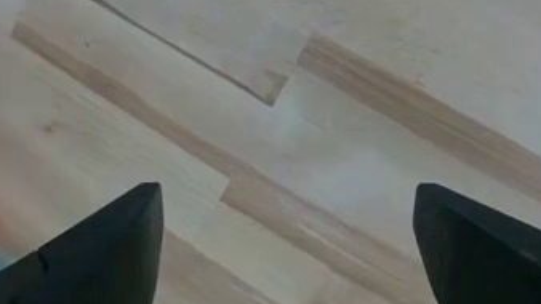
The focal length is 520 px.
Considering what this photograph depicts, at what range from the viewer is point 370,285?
267 mm

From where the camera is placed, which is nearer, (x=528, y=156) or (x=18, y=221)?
(x=528, y=156)

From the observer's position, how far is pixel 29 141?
30.0 centimetres

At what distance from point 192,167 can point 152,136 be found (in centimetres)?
2.8

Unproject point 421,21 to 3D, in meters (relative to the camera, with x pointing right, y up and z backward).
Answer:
(0.072, 0.062, -0.246)

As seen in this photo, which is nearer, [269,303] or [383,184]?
[383,184]

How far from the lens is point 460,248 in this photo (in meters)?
0.092

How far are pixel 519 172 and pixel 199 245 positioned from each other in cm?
16.4

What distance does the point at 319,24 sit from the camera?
0.256 m

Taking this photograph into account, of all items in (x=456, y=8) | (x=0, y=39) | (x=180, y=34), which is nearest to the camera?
(x=456, y=8)

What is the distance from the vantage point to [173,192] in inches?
11.17

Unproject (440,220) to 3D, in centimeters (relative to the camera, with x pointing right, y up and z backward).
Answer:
(3.1, -1.2, -9.7)

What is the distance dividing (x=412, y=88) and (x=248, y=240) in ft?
0.373

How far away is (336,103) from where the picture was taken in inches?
10.21

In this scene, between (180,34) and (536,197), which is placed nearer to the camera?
(536,197)

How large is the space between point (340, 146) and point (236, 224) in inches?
2.72

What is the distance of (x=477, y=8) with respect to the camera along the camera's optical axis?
9.46 inches

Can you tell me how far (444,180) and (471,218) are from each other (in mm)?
170

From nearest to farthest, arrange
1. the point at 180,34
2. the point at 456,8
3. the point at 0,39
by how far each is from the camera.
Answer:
1. the point at 456,8
2. the point at 180,34
3. the point at 0,39

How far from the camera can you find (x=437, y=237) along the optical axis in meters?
0.100

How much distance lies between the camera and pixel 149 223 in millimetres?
93

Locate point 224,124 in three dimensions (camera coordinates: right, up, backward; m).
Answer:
(-0.024, 0.015, -0.273)

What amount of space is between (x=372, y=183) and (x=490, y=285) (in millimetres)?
178
